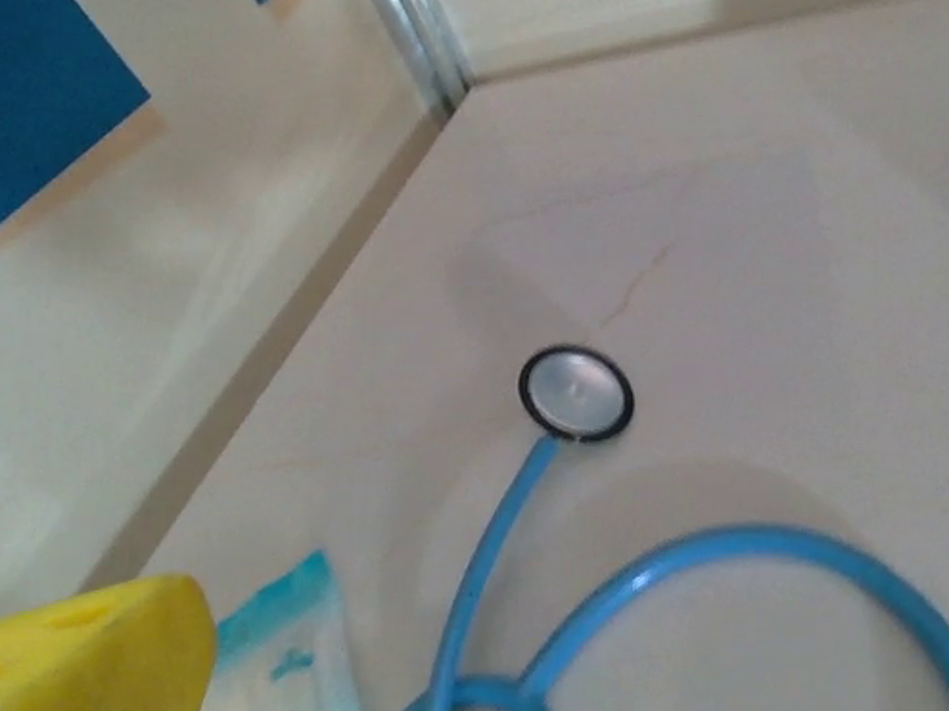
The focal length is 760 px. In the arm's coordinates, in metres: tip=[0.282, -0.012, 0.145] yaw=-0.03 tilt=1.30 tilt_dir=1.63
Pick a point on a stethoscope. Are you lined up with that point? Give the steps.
Stethoscope: pixel (576, 393)
Where the gripper would land if lowered straight down: below the picture
Error right in the picture ~ -0.041 m
Error up in the picture ~ 0.157 m
Picture right, in the arm's axes = (cos(yaw), sin(yaw)) = (cos(-0.03), sin(-0.03)) = (1.000, -0.030)
Picture up, in the arm's axes = (-sin(yaw), cos(yaw)) = (0.030, 1.000)
Move = error right * picture right + error up * picture up = -0.041 * (1.000, -0.030) + 0.157 * (0.030, 1.000) = (-0.036, 0.158) m
New position = tip + move = (0.282, -0.012) + (-0.036, 0.158) = (0.246, 0.146) m
Distance to move = sqrt((-0.036)**2 + 0.158**2) = 0.162 m
Lined up (within 0.02 m)? 0.162 >= 0.02, so no
